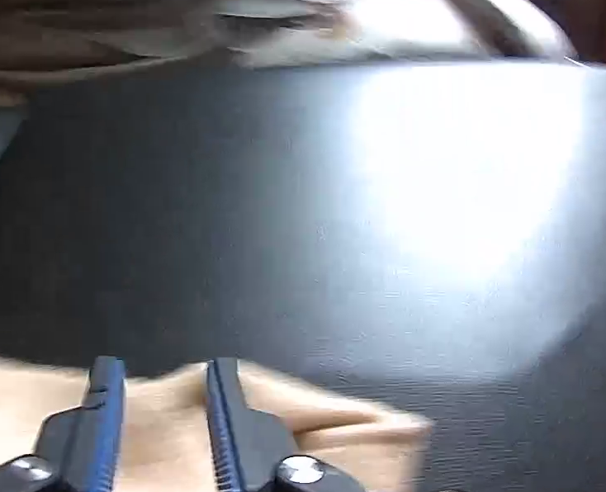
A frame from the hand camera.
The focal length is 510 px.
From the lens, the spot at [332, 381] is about 249 mm away.
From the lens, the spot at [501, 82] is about 446 mm away.
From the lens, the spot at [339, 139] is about 385 mm away.
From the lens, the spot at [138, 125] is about 410 mm away.
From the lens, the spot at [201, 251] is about 310 mm away.
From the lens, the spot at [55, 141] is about 402 mm away.
